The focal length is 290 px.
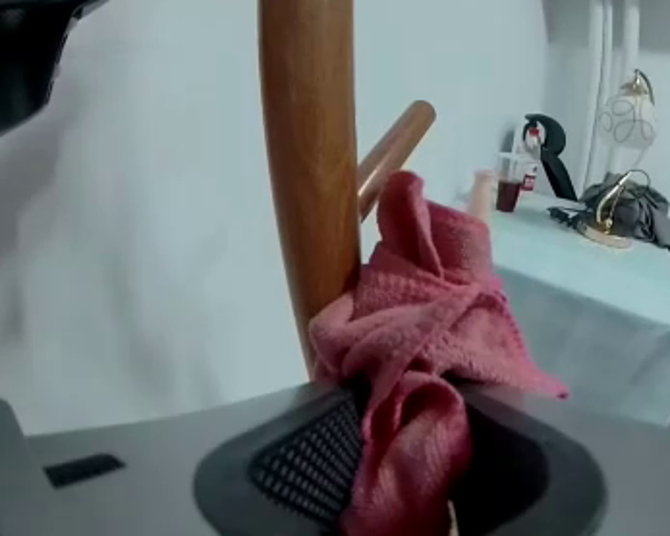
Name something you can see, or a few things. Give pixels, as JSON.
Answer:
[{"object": "coat rack pole", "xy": [311, 35]}, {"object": "short side peg", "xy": [392, 162]}, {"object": "bunched red cloth", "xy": [421, 326]}]

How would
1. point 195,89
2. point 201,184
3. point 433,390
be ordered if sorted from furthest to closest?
point 201,184 → point 195,89 → point 433,390

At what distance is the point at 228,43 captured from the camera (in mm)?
291

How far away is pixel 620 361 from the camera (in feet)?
1.156

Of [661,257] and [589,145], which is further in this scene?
[589,145]

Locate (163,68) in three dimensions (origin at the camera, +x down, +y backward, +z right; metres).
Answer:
(-0.203, -0.260, -0.193)

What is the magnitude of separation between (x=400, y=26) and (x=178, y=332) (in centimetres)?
64.9

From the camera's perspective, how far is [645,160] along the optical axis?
978 millimetres

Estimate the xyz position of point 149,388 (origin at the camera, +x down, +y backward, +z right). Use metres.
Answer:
(0.169, -0.384, -0.265)

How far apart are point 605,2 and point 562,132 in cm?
105.5

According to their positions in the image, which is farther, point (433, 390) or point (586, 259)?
point (586, 259)

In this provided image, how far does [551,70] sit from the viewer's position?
116.1 cm

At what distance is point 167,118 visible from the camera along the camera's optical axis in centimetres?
28.7

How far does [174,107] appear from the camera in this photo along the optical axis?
287 mm

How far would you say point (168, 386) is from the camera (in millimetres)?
403

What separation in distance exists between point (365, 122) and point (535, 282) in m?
0.427

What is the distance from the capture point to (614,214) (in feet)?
1.662

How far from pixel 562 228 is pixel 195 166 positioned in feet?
2.504
